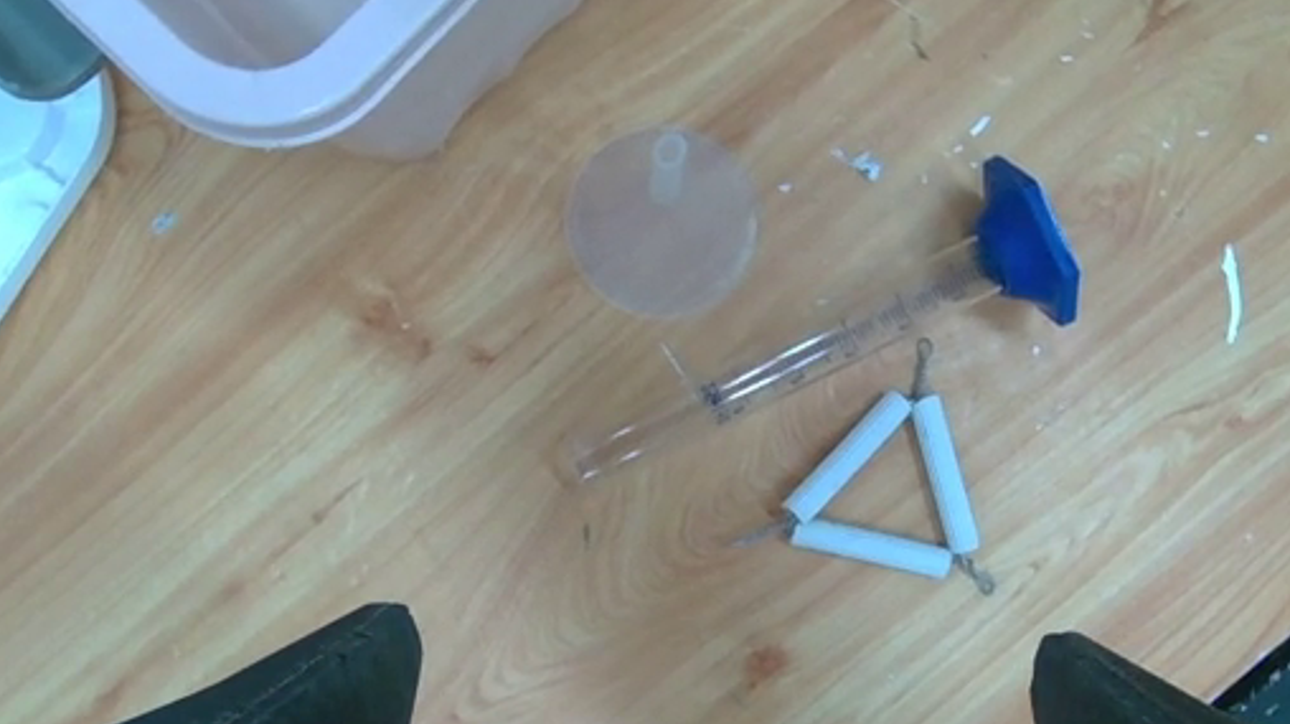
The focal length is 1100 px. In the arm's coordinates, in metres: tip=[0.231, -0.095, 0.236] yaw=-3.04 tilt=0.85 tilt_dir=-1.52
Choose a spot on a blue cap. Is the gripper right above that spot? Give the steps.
Blue cap: at (1024, 250)
Where the gripper would land: (690, 544)
Gap right in the picture ≈ 0.101 m
Gap up in the picture ≈ 0.093 m
Picture right, in the arm's axes = (cos(yaw), sin(yaw)) = (cos(-3.04), sin(-3.04)) = (-0.995, -0.101)
Picture up, in the arm's axes = (-sin(yaw), cos(yaw)) = (0.101, -0.995)
Move = gap right · picture right + gap up · picture up = 0.101 · (-0.995, -0.101) + 0.093 · (0.101, -0.995) = (-0.091, -0.103) m
New position = tip + move = (0.231, -0.095) + (-0.091, -0.103) = (0.140, -0.198) m
Distance to move = √((-0.091)² + (-0.103)²) = 0.137 m
Lined up (within 0.02 m)? 0.137 ≥ 0.02, so no
